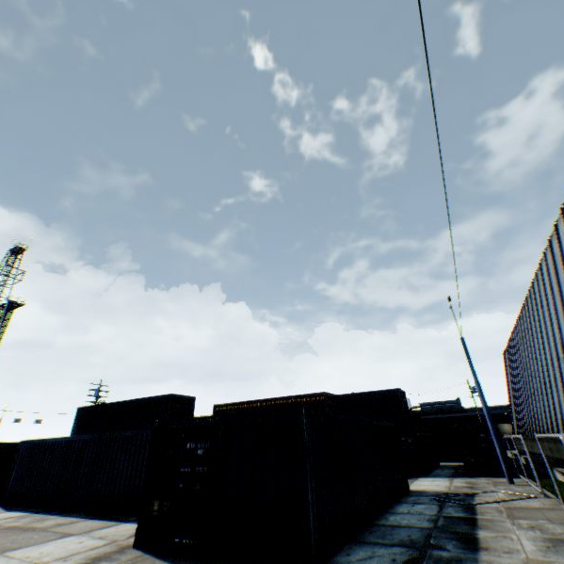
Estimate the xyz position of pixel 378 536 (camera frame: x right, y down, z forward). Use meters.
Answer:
(2.57, 6.71, 8.13)

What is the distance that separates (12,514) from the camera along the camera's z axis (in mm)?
13300

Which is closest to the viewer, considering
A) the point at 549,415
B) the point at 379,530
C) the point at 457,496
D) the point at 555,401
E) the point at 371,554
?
the point at 371,554

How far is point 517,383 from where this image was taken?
2916 cm

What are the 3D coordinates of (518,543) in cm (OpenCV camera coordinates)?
(548, 606, 714)

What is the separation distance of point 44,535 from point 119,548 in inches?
147

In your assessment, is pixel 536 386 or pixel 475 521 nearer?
pixel 475 521

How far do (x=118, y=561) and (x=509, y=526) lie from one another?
10.1 m

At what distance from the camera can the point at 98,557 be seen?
7.39 meters

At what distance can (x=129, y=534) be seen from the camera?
9.35m

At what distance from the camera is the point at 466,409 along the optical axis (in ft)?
193

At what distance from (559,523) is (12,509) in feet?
71.0

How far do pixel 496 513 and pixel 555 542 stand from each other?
3289 mm

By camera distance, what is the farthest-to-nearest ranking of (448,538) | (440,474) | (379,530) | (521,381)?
(521,381) → (440,474) → (379,530) → (448,538)

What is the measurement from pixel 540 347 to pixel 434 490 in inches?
480

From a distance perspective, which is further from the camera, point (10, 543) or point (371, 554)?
point (10, 543)

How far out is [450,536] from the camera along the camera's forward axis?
788 centimetres

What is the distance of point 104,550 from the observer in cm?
794

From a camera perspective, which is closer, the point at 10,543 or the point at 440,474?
the point at 10,543

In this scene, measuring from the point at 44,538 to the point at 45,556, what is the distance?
7.84 ft

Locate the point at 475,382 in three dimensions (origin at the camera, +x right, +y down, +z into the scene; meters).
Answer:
(11.54, 6.00, 18.16)

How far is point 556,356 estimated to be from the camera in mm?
16463

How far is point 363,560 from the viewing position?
21.4ft
